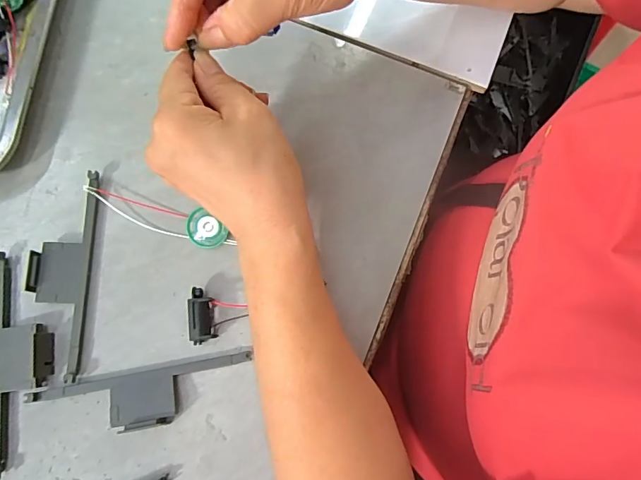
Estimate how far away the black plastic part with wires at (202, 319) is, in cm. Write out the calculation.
Edges: (198, 287), (201, 344)
True span: about 3.7 cm
Span in pixels = sqrt((201 - 198)^2 + (344 - 287)^2) = 57 px
Focal length: about 430 px
Distance = focal length * true span / span in pixels = 430 * 3.7 / 57 = 27.9 cm
